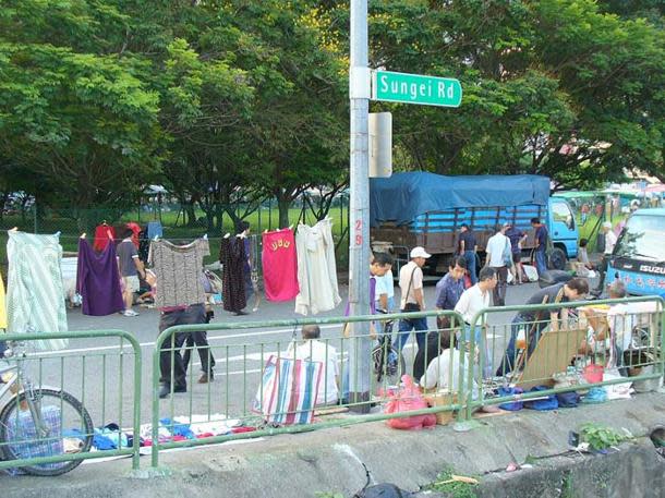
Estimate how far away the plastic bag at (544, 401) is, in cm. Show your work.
Edges: (523, 405), (559, 405)
True size ≈ 31.3 cm
Size in the image = 559 - 523 = 36 px
Focal length ≈ 850 px
Depth = focal length × true size / size in the image = 850 × 31.3 / 36 = 739.0 cm
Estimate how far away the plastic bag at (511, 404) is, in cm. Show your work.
Edges: (497, 391), (522, 391)
True size ≈ 21.1 cm
Size in the image = 522 - 497 = 25 px
Depth = focal length × true size / size in the image = 850 × 21.1 / 25 = 717.4 cm
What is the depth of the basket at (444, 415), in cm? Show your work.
Edges: (440, 392), (440, 425)
True size ≈ 26.0 cm
Size in the image = 425 - 392 = 33 px
Depth = focal length × true size / size in the image = 850 × 26.0 / 33 = 669.7 cm
